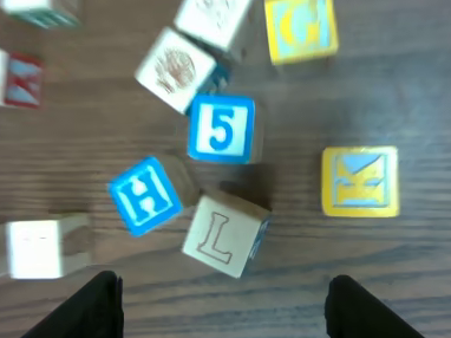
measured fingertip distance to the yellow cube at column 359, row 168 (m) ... 0.09
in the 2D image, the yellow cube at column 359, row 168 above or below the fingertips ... above
